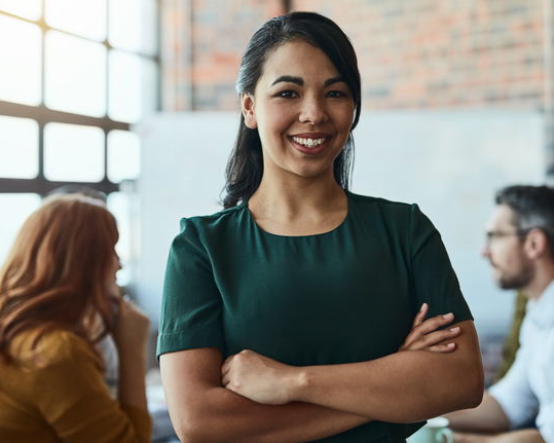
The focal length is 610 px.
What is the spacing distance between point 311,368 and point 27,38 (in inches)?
131

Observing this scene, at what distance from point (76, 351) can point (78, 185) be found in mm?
2683

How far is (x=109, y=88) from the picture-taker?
4.29 m

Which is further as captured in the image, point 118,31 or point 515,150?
point 118,31

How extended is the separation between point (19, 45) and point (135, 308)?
240 centimetres

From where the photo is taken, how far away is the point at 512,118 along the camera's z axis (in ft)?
11.3

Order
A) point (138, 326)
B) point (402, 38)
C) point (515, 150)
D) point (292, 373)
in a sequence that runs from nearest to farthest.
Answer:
point (292, 373), point (138, 326), point (515, 150), point (402, 38)

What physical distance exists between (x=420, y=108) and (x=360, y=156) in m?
0.81

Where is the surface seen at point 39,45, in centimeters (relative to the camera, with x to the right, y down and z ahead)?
(-143, -106, 373)

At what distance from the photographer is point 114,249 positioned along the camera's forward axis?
1.74 metres

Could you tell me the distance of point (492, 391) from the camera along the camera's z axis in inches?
78.2

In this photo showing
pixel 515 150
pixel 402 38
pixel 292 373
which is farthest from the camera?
pixel 402 38

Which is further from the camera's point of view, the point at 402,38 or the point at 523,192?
the point at 402,38

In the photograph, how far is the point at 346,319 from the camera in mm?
1031

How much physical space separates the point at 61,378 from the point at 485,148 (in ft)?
9.09

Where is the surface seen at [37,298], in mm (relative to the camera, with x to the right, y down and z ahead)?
(-591, 190, 1558)

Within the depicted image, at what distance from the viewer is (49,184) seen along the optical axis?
12.6ft

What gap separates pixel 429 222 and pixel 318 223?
0.21 m

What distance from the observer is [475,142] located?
3516 mm

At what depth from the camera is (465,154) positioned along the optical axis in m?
3.53

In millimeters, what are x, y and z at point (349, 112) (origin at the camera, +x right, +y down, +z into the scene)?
(132, -197, 1095)

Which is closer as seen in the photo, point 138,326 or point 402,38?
point 138,326

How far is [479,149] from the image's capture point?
351 centimetres
